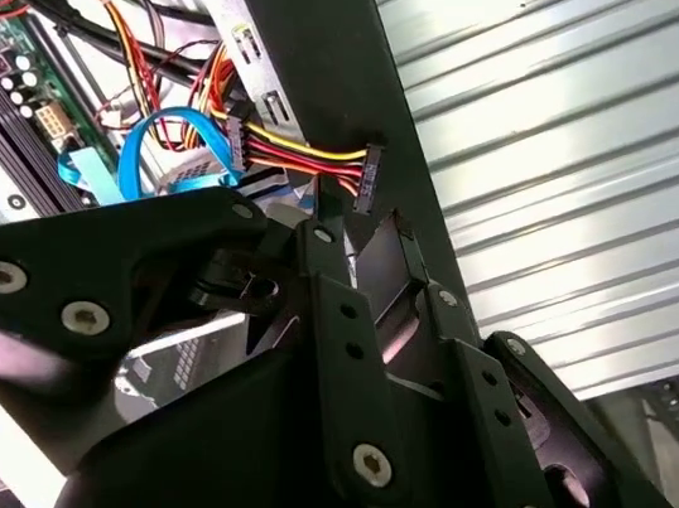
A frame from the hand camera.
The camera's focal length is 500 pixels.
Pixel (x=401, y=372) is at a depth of 11.6 centimetres.
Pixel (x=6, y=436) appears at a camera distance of 6.4 centimetres.
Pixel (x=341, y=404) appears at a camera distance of 7.2 centimetres.
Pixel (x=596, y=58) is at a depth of 33.5 centimetres.
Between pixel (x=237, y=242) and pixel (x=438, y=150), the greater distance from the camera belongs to pixel (x=438, y=150).
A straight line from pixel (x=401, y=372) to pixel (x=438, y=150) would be 27.6 centimetres long.
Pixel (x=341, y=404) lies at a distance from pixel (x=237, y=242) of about 4.8 centimetres.
